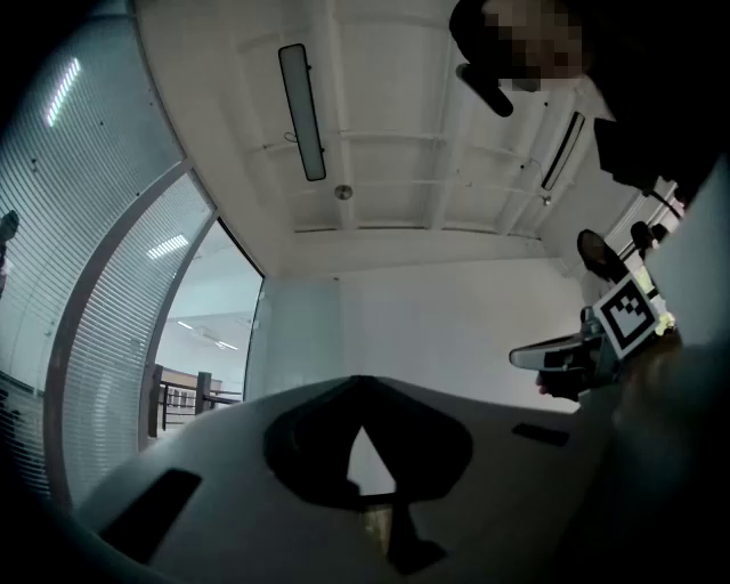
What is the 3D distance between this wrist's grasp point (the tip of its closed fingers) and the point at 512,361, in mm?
205

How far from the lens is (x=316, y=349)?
153.1 centimetres

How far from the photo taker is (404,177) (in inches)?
87.64

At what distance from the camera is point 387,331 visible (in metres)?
1.788

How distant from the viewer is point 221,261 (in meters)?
2.743

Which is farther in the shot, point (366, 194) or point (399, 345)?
point (366, 194)

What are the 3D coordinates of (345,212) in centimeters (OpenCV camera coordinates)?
(-29.9, -126.1, 256.6)

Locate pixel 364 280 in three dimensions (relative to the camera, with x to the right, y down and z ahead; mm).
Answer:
(6, -151, 2115)

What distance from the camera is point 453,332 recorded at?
175.6 centimetres

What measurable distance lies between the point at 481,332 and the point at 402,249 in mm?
1652

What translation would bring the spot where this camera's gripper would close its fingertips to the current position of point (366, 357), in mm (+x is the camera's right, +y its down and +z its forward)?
(19, 602, 1541)

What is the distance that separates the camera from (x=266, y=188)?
1854 mm

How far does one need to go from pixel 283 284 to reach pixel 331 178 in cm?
170.7

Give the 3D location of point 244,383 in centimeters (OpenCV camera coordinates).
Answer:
(-108.5, 83.6, 127.0)

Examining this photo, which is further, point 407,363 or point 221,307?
point 221,307

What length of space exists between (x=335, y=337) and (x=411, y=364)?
797 mm

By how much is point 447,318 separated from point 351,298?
3.717 feet

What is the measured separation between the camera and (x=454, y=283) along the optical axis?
2.072m

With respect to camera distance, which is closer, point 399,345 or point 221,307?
point 399,345

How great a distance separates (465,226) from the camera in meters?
2.837

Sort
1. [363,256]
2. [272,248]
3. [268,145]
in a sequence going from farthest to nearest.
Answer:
[363,256], [272,248], [268,145]

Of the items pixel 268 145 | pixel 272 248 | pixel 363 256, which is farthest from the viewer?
pixel 363 256

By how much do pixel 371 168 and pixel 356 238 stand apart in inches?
43.86

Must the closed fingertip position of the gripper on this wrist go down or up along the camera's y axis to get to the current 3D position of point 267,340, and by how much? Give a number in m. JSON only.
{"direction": "down", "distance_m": 0.420}

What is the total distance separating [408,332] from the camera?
177.4cm

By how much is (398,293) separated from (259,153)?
249.1 cm

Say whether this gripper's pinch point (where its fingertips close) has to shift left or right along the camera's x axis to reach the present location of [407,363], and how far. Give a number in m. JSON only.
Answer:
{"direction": "right", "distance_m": 0.430}
